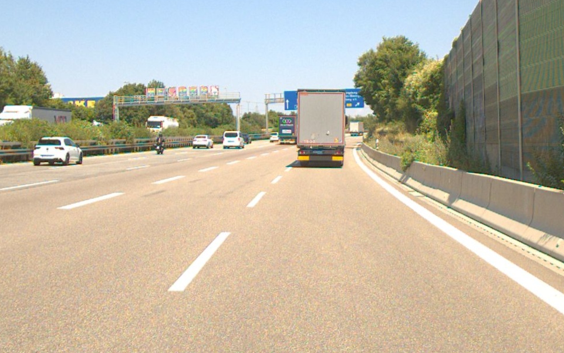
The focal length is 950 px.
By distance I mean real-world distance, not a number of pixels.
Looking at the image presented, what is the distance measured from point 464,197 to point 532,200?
6.15 metres

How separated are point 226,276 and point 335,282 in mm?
1301

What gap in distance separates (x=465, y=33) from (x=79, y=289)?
85.6ft

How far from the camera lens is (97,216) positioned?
1890 cm

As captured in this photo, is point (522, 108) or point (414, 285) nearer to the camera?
point (414, 285)

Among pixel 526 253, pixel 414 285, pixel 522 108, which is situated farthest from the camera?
pixel 522 108

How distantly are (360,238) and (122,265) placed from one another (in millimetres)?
4516

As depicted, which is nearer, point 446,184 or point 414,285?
point 414,285

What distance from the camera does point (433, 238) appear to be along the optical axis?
49.0 ft

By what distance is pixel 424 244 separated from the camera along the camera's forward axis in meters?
14.0

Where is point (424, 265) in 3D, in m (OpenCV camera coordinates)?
(1.75, 1.05, 11.64)

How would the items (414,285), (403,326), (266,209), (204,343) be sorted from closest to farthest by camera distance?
(204,343) < (403,326) < (414,285) < (266,209)

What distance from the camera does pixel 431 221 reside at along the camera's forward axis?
18.1 meters

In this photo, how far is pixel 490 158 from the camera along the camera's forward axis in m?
24.1

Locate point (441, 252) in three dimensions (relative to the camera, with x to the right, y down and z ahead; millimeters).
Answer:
(2190, 992, 13026)

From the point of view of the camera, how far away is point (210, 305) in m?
8.94

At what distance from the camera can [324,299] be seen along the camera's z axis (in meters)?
9.14

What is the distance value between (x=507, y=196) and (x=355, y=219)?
10.2ft

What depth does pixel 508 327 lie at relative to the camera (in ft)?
25.5

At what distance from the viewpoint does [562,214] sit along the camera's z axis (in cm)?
1293

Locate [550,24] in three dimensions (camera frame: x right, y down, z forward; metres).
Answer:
(4.99, -2.68, 17.27)

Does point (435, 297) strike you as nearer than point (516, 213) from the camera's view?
Yes

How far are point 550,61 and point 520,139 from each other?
2444mm
